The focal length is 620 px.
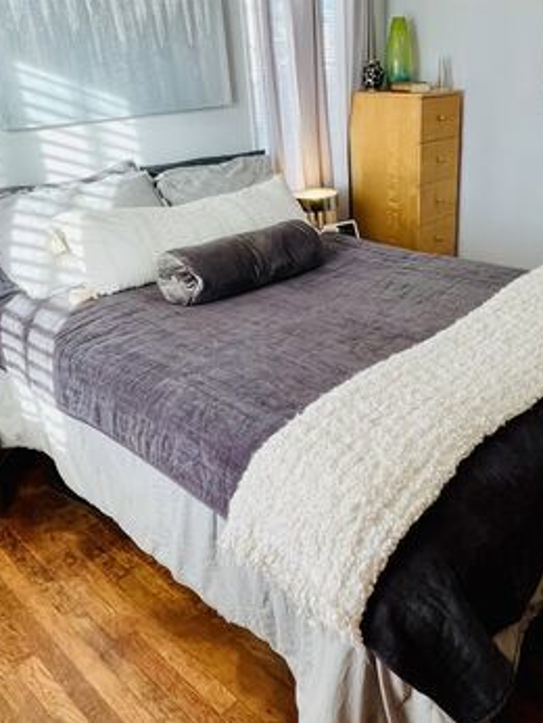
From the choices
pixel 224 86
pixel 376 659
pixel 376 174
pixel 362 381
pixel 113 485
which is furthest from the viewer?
pixel 376 174

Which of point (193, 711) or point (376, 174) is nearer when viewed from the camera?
point (193, 711)

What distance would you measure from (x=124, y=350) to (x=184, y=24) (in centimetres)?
164

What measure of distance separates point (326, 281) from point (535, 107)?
5.91 ft

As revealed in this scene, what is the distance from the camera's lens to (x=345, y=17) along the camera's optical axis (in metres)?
3.14

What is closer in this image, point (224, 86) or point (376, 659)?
point (376, 659)

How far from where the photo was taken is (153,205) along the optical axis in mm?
2424

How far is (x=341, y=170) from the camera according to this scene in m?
3.48

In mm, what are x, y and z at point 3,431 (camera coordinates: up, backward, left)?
(-222, -2388, 916)

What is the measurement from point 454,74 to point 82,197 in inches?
88.3

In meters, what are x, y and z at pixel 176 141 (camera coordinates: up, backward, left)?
(1.00, -2.76, 0.41)

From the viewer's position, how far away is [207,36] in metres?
2.69

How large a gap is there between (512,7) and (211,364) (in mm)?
2660

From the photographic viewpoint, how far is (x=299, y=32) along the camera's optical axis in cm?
296

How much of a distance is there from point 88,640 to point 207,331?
0.87m

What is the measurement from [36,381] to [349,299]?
1.00m

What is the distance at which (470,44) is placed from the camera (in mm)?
3149

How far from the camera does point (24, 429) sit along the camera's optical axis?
2.30 metres

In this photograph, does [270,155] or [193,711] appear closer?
[193,711]

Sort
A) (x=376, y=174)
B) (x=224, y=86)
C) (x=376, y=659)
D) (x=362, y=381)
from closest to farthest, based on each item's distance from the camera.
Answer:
(x=376, y=659)
(x=362, y=381)
(x=224, y=86)
(x=376, y=174)

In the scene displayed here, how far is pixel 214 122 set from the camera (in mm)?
2865

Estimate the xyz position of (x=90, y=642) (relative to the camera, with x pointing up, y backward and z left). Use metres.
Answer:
(-0.72, -1.81, 0.45)

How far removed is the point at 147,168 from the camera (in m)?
2.67
